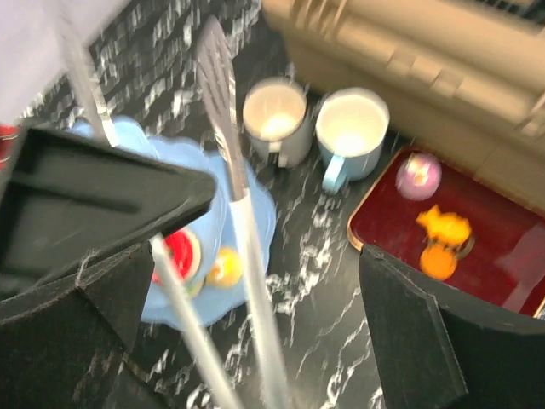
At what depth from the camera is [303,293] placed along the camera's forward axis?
0.497 meters

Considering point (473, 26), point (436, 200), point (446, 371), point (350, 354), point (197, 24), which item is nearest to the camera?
point (446, 371)

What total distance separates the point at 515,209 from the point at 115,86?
0.671 metres

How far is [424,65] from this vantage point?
36.1 centimetres

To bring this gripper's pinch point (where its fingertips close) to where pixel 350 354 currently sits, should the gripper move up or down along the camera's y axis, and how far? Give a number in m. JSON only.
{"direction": "down", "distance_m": 0.170}

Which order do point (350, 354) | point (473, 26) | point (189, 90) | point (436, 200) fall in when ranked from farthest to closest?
point (189, 90) → point (436, 200) → point (350, 354) → point (473, 26)

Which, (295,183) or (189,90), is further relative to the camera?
(189,90)

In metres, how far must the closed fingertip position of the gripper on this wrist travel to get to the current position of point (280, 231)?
0.382

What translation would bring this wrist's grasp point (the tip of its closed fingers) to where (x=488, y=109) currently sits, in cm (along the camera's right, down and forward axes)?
(20.6, -10.6, 18.9)

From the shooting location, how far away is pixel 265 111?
1.606ft

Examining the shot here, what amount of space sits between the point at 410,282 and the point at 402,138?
47.9 centimetres

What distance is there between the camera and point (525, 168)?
408mm

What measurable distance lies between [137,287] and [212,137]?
1.602 ft

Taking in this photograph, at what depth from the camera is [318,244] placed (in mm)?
514

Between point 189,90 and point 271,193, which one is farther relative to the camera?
point 189,90

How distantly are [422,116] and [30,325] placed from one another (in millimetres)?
467

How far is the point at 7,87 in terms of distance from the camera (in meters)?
0.688

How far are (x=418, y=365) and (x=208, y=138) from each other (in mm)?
550

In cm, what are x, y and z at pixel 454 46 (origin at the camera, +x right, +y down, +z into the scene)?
(16.6, -14.4, 33.5)

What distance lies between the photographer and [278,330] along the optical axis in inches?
19.23

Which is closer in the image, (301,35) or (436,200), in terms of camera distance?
(301,35)

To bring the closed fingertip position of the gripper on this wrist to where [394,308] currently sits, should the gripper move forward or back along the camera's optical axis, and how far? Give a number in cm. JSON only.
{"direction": "back", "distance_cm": 4.4}

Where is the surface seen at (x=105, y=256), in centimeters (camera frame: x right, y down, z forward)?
(-6.6, 2.0, 14.5)

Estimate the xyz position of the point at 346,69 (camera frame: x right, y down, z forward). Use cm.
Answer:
(9.4, -17.1, 47.0)

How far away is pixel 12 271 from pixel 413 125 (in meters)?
0.469

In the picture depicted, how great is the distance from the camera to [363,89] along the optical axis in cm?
48.9

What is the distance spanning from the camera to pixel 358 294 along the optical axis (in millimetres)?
484
